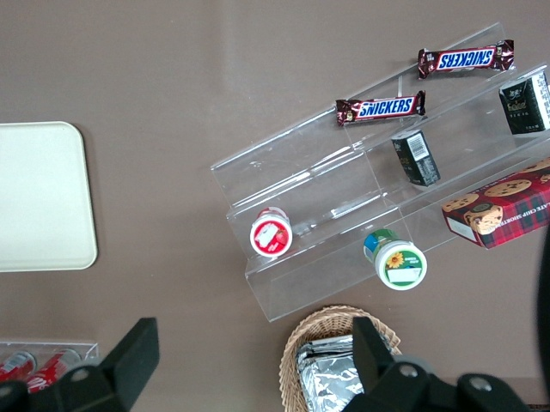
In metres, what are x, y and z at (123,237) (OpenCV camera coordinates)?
(-0.273, 0.059, 0.596)

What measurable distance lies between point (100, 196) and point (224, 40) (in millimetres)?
331

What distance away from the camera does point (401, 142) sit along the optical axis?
450mm

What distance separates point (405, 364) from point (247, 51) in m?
0.54

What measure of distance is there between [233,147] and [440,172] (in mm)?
339

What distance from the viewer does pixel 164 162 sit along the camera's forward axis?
1.879ft

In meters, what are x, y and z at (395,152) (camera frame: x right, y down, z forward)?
(0.192, -0.085, 0.568)

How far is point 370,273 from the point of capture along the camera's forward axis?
0.50 meters

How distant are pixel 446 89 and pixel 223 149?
37.2cm

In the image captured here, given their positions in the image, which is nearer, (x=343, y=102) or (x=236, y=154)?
(x=343, y=102)

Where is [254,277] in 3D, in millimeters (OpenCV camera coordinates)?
(-38, 111, 509)

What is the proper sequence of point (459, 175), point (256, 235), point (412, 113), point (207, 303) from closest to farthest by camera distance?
1. point (256, 235)
2. point (412, 113)
3. point (459, 175)
4. point (207, 303)

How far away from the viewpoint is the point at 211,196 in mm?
582

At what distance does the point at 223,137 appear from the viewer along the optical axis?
1.852 feet

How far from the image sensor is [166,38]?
54.1 centimetres

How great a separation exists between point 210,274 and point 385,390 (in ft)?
1.78

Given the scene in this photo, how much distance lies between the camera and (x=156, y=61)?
21.52 inches

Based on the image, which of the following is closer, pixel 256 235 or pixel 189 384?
pixel 256 235

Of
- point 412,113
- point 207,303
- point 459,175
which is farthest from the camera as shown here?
point 207,303

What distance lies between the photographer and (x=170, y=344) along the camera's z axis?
0.63 meters

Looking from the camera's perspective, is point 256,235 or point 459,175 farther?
point 459,175

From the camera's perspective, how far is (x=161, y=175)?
1.893 ft

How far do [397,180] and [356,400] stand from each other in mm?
525
